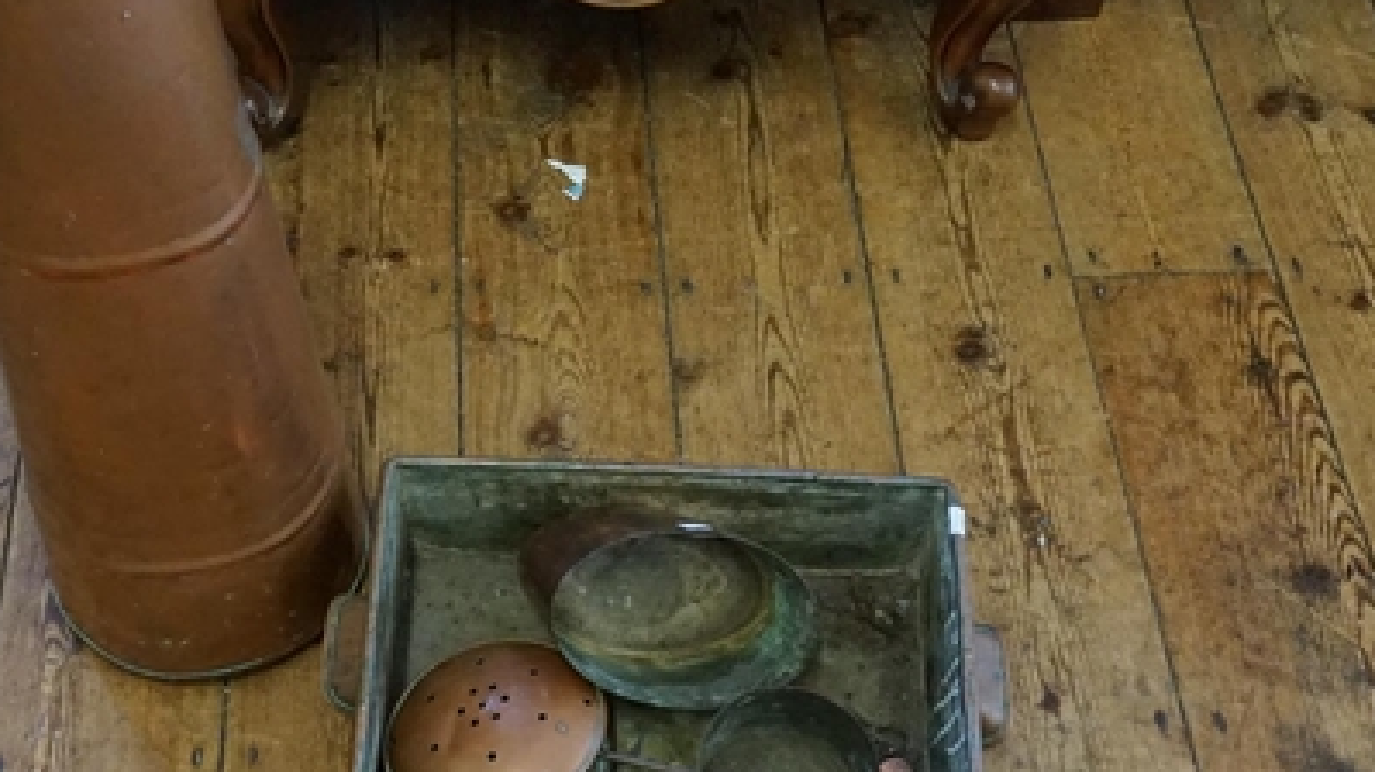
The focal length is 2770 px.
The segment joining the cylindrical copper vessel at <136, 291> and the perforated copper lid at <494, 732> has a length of 0.4 m.
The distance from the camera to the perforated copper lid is 2.0 m.
